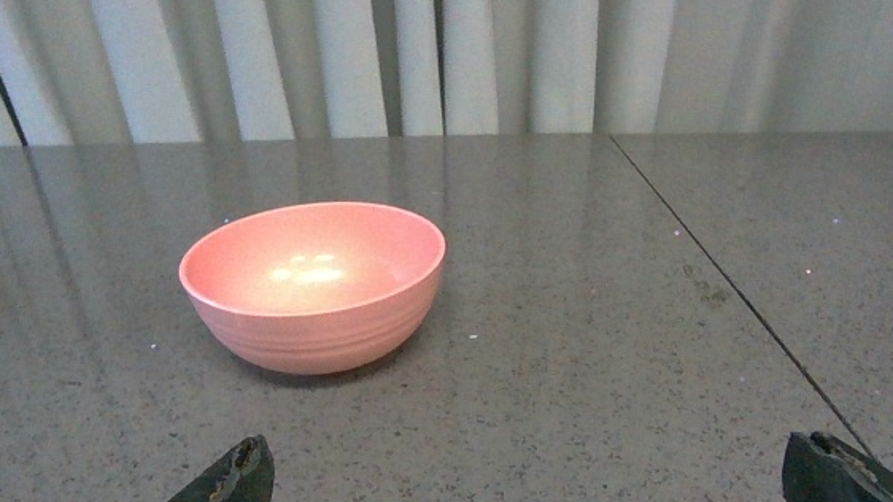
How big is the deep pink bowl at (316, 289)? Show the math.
Actual size ≈ 12.0 cm
Edge pixels: (183, 288), (437, 288)
Size in pixels = 437 - 183 = 254 px
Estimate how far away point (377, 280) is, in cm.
39.2
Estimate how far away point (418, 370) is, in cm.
33.0
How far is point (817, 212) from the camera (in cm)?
51.6
